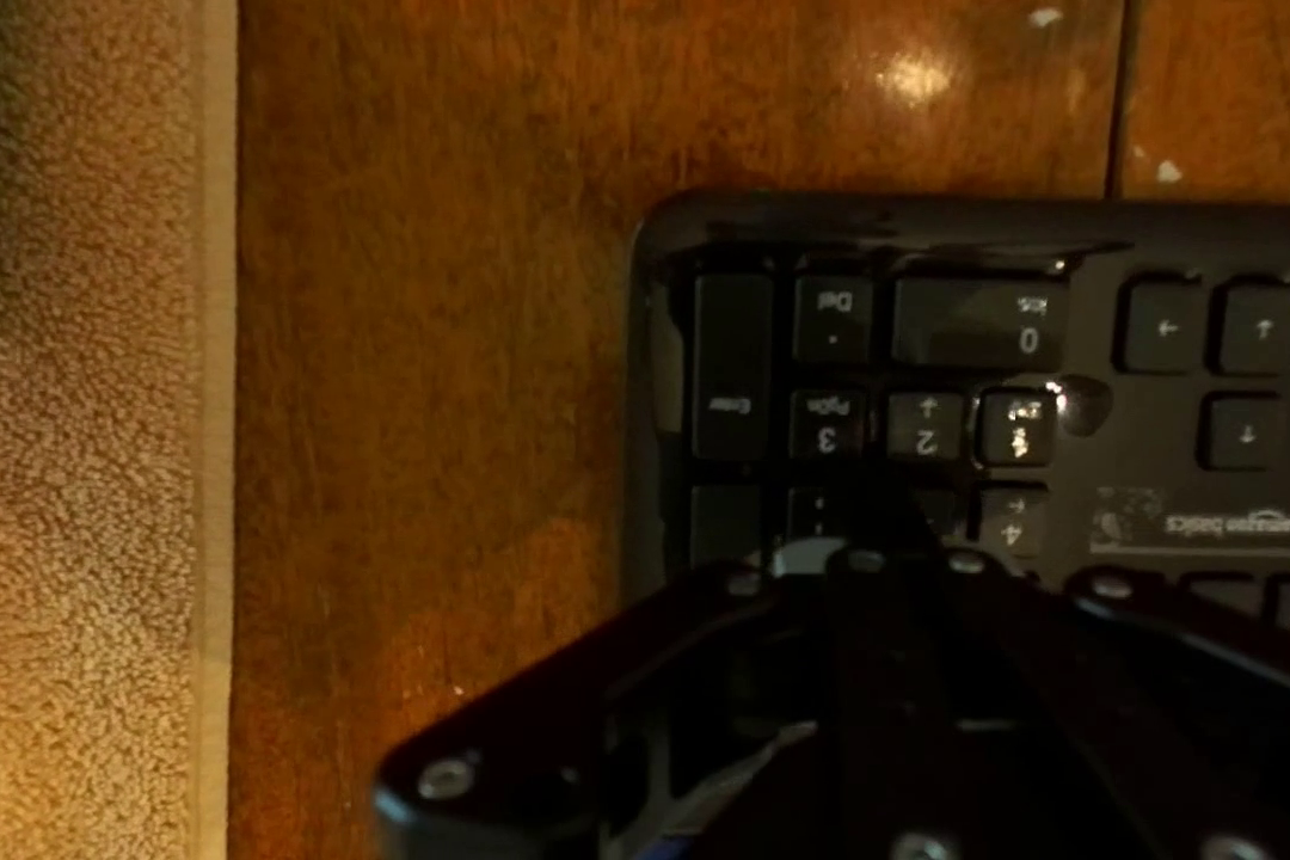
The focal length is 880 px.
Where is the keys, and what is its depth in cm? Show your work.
Position in the image: (922, 425)
Edge pixels: (886, 424), (963, 427)
Apparent size = sqrt((963 - 886)**2 + (427 - 424)**2) = 77 px
Real size ~ 1.5 cm
Distance = focal length * real size / apparent size = 880 * 1.5 / 77 = 17.1 cm
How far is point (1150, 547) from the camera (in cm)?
17.8
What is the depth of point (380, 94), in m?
0.167
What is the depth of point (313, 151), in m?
0.169
